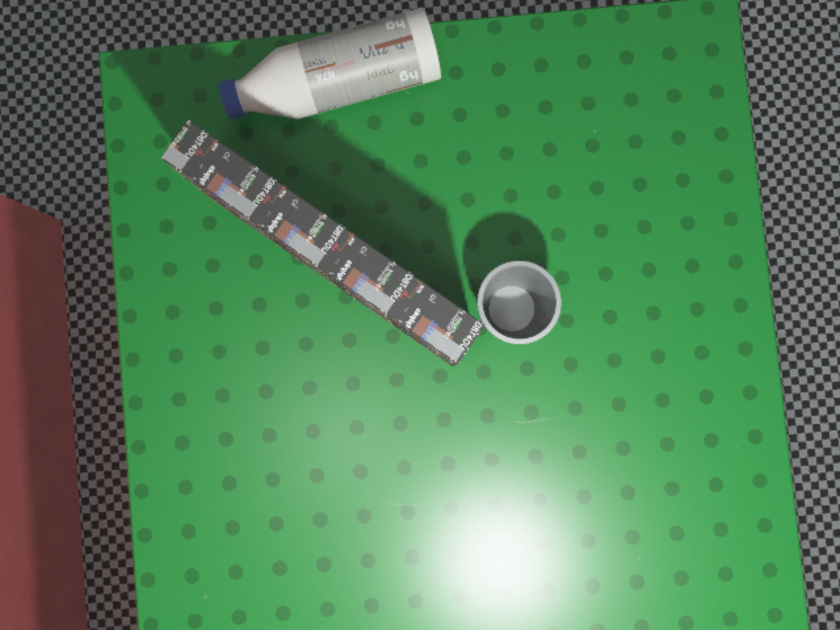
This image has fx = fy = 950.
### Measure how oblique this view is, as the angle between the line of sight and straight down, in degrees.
roughly 4 degrees

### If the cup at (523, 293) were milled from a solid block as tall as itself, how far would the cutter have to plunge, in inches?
roughly 2.6in

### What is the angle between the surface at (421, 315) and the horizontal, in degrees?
roughly 0 degrees

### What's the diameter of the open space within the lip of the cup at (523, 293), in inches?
roughly 2.2in

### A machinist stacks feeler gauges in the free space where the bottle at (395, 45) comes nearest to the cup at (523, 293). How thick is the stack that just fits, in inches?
roughly 6.5in

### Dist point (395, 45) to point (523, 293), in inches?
roughly 8.7in

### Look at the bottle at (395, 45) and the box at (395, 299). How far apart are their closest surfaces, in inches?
roughly 1.3in

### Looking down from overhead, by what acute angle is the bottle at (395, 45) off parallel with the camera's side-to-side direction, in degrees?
roughly 16 degrees

